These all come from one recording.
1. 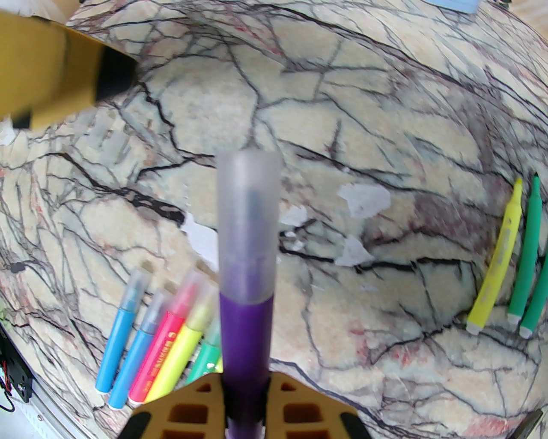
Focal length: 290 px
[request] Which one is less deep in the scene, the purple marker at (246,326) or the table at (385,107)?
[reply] The purple marker.
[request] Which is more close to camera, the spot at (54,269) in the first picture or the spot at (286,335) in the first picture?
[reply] The spot at (286,335) in the first picture.
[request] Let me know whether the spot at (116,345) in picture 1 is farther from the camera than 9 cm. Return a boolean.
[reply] True
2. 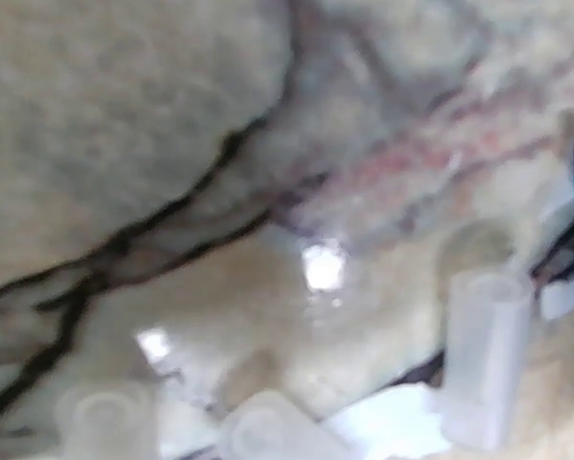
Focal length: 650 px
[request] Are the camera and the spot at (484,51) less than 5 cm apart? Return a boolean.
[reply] False
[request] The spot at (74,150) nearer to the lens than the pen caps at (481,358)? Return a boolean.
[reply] True
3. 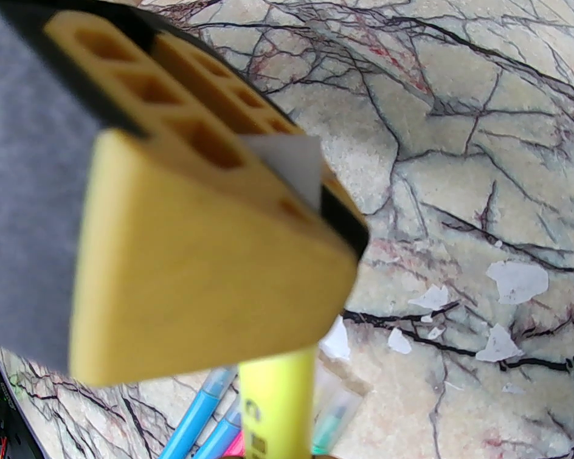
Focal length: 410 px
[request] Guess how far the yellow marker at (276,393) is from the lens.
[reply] 7.0 cm.
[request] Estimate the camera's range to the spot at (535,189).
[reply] 20.4 cm.
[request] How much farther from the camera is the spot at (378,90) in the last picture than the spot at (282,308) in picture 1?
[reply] 9.2 cm.
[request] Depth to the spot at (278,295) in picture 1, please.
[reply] 18.6 cm.
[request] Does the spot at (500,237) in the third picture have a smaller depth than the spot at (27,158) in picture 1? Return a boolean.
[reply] True
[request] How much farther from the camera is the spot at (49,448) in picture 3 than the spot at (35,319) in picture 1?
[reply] 4.3 cm.
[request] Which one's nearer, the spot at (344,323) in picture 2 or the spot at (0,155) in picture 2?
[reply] The spot at (0,155) in picture 2.
